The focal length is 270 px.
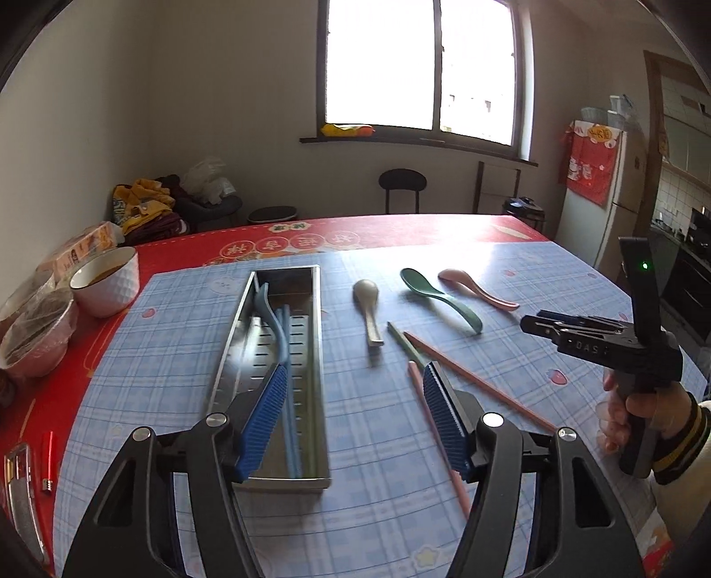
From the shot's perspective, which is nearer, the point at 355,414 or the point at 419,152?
the point at 355,414

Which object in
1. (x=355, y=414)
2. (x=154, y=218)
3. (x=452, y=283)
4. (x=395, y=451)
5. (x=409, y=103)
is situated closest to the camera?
(x=395, y=451)

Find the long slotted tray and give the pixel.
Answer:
(310, 355)

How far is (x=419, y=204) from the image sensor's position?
144.3 centimetres

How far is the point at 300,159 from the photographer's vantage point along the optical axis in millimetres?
1186

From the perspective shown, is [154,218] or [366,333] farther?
[154,218]

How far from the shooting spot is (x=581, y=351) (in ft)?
0.50

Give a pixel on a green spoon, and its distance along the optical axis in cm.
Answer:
[441, 297], 34.8 cm

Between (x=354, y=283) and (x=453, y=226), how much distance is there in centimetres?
39.5

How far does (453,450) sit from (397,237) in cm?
53.0

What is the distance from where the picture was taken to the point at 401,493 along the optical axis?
0.16 meters

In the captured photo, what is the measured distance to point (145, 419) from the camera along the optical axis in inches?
7.55

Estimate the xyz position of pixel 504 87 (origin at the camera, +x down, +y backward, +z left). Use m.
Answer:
(-1.422, -1.247, -1.034)

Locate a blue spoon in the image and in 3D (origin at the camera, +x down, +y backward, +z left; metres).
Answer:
[266, 307], at (0.014, -0.307, 0.100)

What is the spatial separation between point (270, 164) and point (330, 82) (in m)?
0.56

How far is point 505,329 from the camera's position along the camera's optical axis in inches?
12.46

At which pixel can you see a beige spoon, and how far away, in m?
[369,307], 0.342 m

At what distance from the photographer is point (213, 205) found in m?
0.98

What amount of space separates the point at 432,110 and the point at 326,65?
65.8cm

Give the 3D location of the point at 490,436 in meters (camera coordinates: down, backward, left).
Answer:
(0.041, -0.064, -0.040)

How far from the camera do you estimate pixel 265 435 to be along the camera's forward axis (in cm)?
7.8

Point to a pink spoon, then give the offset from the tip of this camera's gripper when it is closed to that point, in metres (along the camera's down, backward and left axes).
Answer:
(476, 289), offset (-0.045, -0.251, -0.184)
